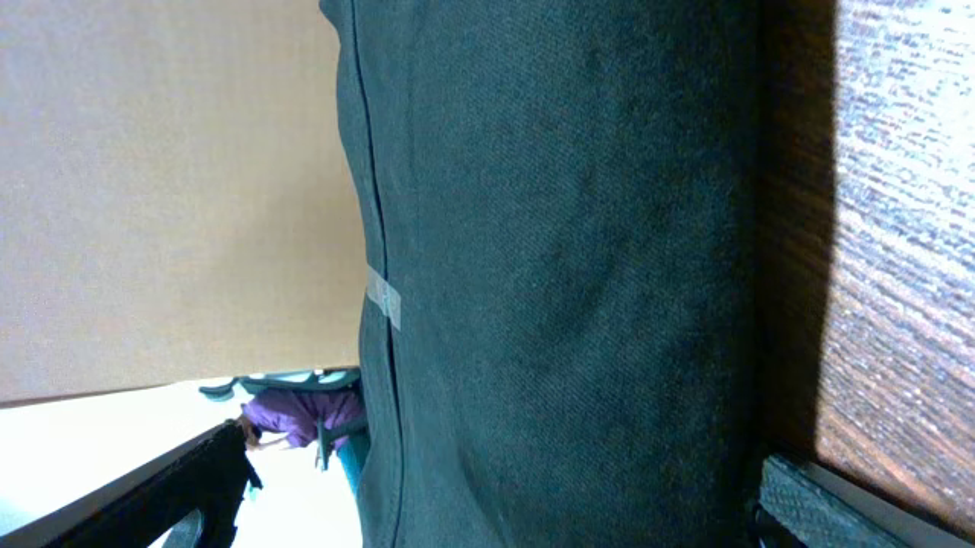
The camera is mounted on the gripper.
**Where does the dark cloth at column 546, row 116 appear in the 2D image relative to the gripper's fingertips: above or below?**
above

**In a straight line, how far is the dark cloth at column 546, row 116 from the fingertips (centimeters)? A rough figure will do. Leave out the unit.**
6

